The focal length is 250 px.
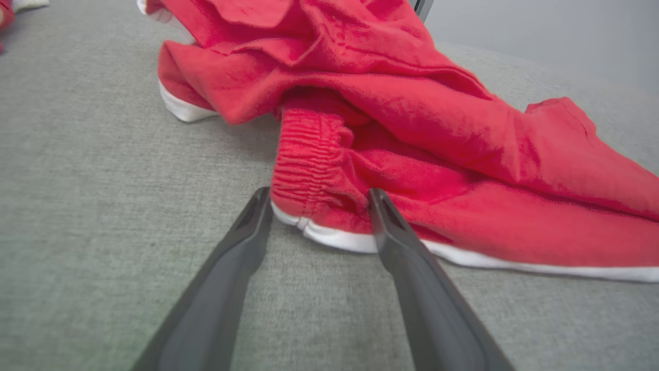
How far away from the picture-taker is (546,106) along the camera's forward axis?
0.163 meters

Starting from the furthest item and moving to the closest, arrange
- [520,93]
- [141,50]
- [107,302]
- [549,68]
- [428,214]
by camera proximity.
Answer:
[549,68], [520,93], [141,50], [428,214], [107,302]

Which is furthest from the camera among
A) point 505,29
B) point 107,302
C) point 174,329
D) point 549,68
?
point 505,29

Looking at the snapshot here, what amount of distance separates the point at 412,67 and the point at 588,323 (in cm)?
13.0

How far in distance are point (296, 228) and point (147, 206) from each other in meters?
0.060

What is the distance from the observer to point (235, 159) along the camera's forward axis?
0.390 feet

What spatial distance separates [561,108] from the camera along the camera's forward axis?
0.530ft

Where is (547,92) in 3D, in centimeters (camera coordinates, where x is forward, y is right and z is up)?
(22.9, 20.4, 8.0)

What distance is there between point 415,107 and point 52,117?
0.568 ft

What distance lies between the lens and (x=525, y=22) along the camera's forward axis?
1.901ft

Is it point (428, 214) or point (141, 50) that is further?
point (141, 50)

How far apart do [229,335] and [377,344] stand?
0.161 feet

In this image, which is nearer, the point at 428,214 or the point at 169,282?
the point at 169,282

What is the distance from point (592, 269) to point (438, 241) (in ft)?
0.260

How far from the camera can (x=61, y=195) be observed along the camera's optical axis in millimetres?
95

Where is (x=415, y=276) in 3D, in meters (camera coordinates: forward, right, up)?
(0.067, 0.023, -0.026)

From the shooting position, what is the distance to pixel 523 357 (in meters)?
0.088

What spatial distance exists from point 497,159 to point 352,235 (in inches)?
2.96

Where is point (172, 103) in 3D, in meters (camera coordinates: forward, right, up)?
(0.123, -0.077, 0.036)

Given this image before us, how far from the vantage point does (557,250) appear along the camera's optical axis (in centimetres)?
10.9

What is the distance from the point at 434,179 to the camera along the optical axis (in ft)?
0.380

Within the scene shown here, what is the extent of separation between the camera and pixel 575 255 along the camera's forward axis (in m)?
0.110

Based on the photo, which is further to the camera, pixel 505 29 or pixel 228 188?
pixel 505 29
